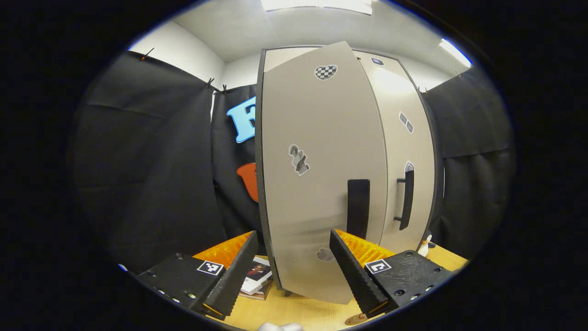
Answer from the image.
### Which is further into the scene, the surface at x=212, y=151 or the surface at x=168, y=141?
The surface at x=212, y=151.

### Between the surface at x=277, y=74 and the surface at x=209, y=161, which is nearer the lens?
The surface at x=277, y=74.

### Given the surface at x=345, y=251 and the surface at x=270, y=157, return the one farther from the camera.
The surface at x=270, y=157.

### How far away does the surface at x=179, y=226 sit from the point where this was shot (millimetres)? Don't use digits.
Five hundred twenty-two millimetres.

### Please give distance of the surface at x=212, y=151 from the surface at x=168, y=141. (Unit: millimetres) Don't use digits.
Three hundred forty millimetres.

